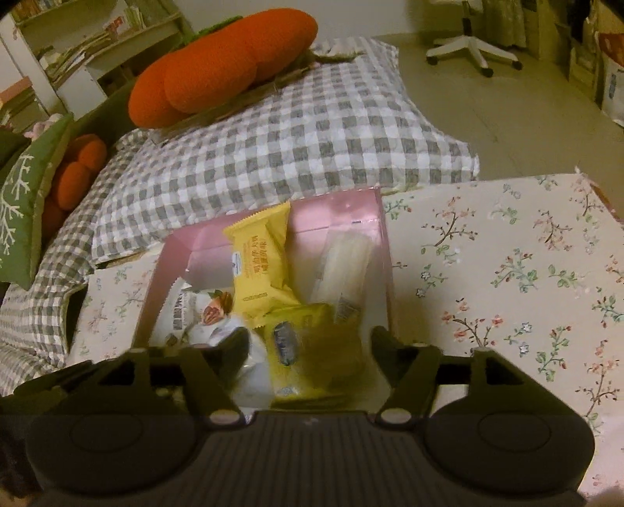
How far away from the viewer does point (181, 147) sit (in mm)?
404

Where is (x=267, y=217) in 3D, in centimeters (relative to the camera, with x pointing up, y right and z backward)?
(4.5, -3.9, -26.9)

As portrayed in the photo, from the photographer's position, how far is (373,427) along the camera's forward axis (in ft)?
0.170

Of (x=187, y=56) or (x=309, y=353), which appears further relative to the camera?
(x=187, y=56)

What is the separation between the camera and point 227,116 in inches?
16.15

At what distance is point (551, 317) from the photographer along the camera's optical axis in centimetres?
18.2

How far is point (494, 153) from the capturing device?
771 mm

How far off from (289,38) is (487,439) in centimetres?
48.7

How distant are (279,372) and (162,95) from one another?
1.375 feet

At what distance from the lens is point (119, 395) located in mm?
55

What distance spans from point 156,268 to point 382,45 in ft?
2.349

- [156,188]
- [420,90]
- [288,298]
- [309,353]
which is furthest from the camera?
[420,90]

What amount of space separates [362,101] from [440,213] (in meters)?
0.173

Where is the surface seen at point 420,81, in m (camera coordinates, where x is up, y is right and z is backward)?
(0.902, 0.547, -1.141)

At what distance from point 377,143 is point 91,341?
473 mm

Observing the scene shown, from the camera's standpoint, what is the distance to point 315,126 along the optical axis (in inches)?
12.52

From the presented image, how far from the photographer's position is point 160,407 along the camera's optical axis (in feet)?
0.177

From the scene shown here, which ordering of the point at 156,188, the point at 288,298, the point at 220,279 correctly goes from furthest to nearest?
the point at 156,188 > the point at 220,279 > the point at 288,298

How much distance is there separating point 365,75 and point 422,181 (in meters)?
0.220

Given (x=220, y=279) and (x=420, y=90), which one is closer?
(x=220, y=279)

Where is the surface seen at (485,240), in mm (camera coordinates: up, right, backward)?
(24, 171, -244)

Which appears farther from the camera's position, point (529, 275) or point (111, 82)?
point (111, 82)

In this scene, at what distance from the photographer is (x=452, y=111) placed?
0.946 metres
